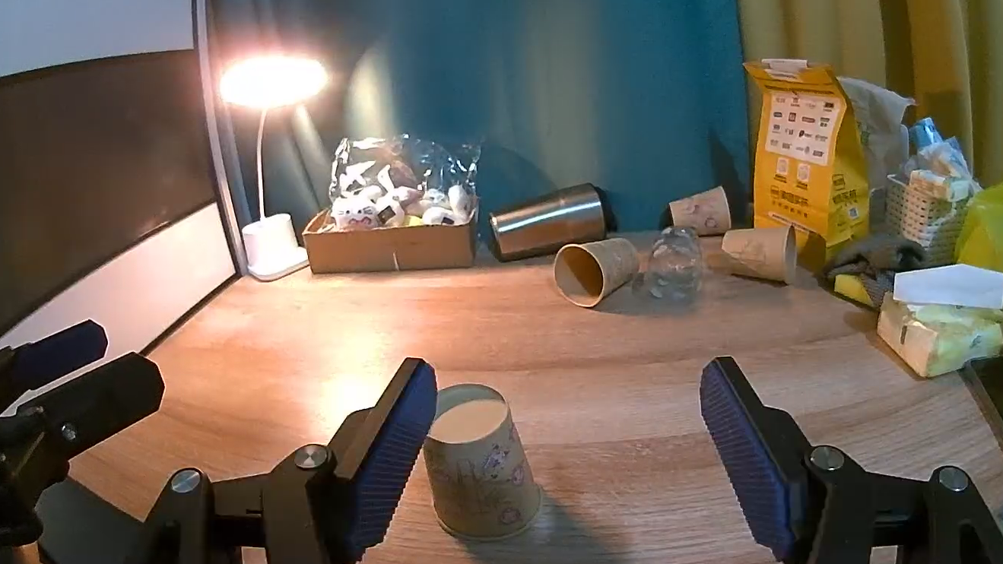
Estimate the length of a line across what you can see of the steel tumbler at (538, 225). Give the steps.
True size ≈ 16.6 cm
Opposite edges: (491, 239), (608, 206)
Size in the image = sqrt((608 - 491)^2 + (239 - 206)^2) = 122 px
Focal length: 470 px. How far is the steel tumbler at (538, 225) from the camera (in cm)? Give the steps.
Depth = focal length * true size / size in the image = 470 * 16.6 / 122 = 64.0 cm
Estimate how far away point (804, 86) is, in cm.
47.9
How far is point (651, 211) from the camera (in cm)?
72.4
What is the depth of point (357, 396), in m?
0.373
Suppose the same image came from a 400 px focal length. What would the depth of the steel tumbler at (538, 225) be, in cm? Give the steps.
Depth = focal length * true size / size in the image = 400 * 16.6 / 122 = 54.4 cm
